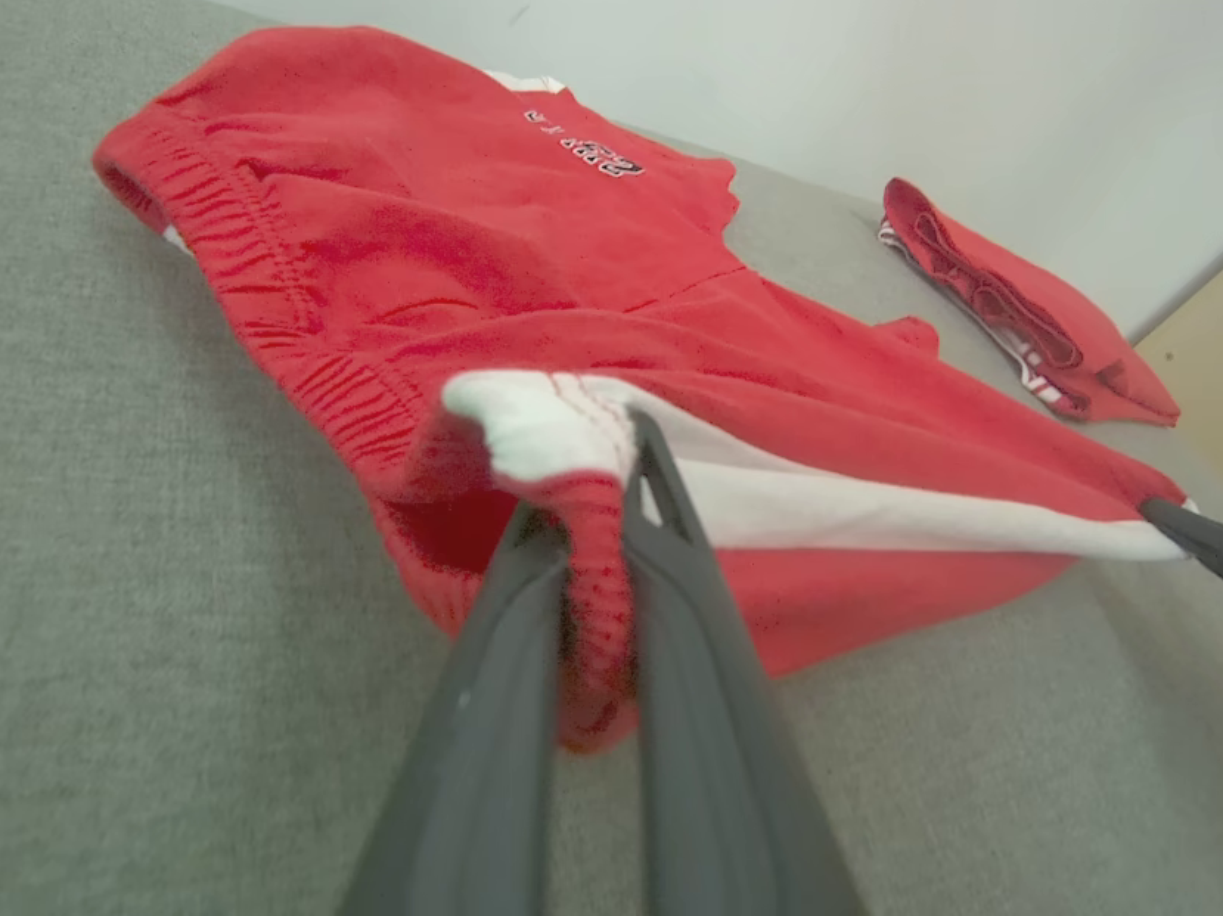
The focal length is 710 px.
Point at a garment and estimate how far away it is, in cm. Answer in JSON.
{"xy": [1090, 375], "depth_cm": 40.2}
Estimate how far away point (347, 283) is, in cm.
18.5
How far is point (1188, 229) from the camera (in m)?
1.020
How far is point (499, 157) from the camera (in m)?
0.280
